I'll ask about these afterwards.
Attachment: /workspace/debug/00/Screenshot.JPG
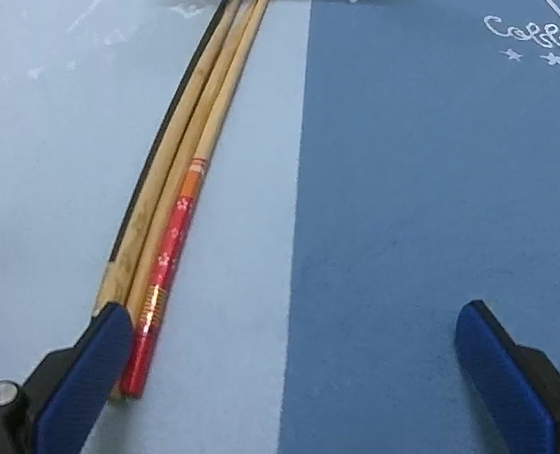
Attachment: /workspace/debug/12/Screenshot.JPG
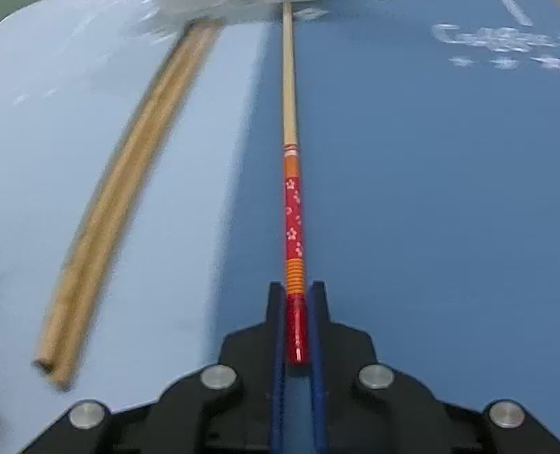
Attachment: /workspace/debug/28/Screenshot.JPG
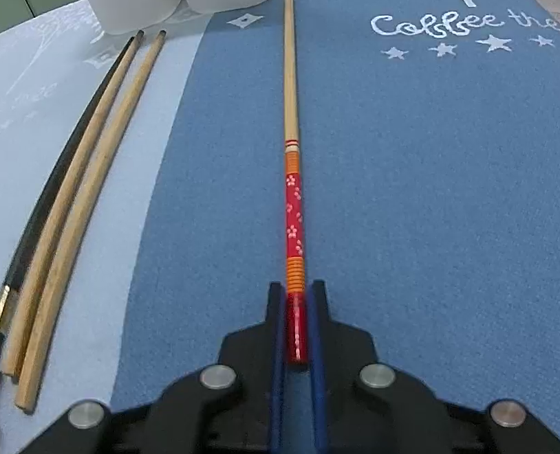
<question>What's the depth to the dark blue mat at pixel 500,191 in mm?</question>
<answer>139</answer>
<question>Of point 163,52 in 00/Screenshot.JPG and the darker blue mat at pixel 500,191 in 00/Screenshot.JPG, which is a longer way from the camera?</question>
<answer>point 163,52 in 00/Screenshot.JPG</answer>
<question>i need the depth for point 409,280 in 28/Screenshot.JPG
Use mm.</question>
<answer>128</answer>
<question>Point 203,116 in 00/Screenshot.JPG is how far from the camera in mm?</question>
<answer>172</answer>
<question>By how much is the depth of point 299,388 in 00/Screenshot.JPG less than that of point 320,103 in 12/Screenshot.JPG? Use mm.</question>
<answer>81</answer>
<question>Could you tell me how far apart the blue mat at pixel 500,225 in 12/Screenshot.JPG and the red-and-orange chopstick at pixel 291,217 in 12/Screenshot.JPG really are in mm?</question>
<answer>77</answer>
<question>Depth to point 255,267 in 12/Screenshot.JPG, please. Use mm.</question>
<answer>146</answer>
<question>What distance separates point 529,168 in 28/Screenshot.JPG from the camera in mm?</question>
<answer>142</answer>
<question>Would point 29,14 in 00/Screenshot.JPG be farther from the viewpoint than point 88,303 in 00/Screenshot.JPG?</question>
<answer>Yep.</answer>
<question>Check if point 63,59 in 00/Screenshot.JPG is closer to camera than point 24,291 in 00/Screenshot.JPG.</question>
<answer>Nope.</answer>
